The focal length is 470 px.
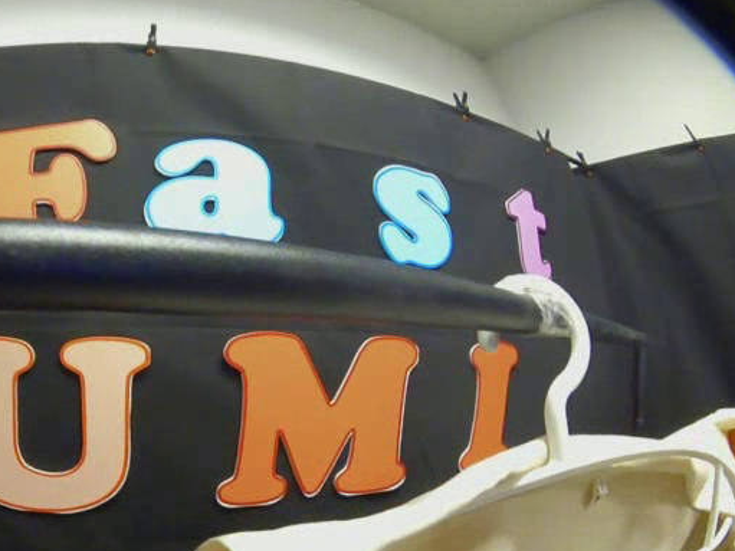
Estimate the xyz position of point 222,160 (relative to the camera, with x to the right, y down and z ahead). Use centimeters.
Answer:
(-25.3, -25.3, 82.4)

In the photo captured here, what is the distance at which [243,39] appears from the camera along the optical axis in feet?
3.455

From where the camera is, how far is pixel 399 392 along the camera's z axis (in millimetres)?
842

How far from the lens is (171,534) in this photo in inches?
23.00

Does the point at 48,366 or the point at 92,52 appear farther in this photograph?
the point at 92,52

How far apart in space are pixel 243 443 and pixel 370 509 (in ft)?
1.003

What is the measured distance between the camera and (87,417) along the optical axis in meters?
0.569

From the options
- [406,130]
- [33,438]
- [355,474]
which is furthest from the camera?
[406,130]

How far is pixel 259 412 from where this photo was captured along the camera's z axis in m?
0.691

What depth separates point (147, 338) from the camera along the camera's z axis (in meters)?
0.649

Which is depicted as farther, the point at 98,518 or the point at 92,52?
the point at 92,52

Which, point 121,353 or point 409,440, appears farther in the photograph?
point 409,440

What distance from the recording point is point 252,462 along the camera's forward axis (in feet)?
2.184

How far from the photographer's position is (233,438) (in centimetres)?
67.5

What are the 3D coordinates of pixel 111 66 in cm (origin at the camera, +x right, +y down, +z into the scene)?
(-46.4, -54.1, 79.2)

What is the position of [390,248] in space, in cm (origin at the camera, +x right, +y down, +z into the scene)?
(5.1, -6.4, 96.9)

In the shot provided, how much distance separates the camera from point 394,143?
1100mm

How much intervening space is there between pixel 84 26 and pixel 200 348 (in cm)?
95.4

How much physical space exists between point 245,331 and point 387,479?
411 mm

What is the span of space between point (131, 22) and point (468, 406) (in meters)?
1.280

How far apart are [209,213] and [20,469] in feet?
1.965

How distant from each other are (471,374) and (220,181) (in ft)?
2.203

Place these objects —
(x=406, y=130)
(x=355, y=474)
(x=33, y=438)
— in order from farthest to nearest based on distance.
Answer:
(x=406, y=130) → (x=355, y=474) → (x=33, y=438)
